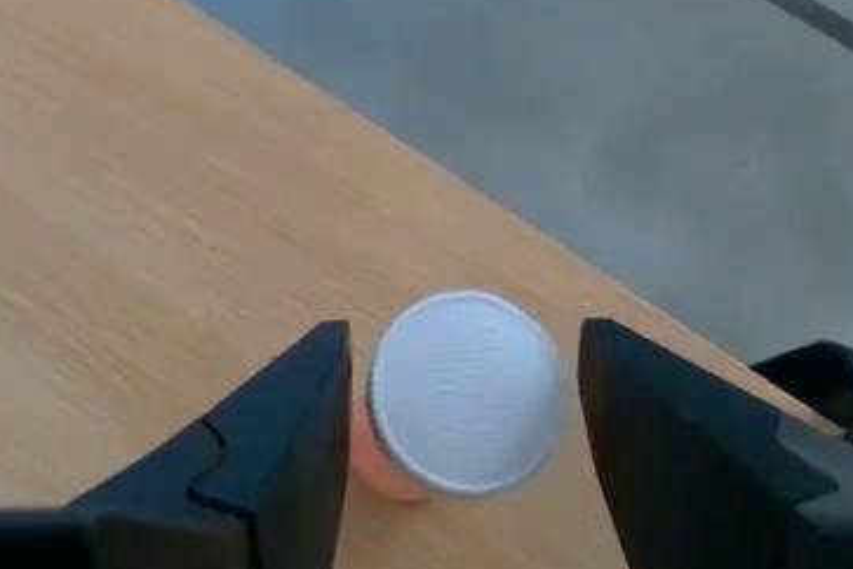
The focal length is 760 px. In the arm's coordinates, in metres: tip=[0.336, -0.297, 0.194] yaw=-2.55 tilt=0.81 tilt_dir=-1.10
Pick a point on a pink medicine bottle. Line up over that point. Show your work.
Pink medicine bottle: pixel (461, 393)
Where the gripper would land: (477, 350)
Gap right in the picture ≈ -0.004 m
Gap up in the picture ≈ -0.008 m
Picture right, in the arm's axes = (cos(yaw), sin(yaw)) = (cos(-2.55), sin(-2.55)) = (-0.830, -0.558)
Picture up, in the arm's axes = (-sin(yaw), cos(yaw)) = (0.558, -0.830)
Move = gap right × picture right + gap up × picture up = -0.004 × (-0.830, -0.558) + (-0.008) × (0.558, -0.830) = (-0.001, 0.009) m
Goal = tip + move = (0.336, -0.297) + (-0.001, 0.009) = (0.335, -0.288) m
Distance to move = √((-0.001)² + 0.009²) = 0.009 m
Lined up before moving (within 0.02 m)? 0.009 < 0.02, so yes
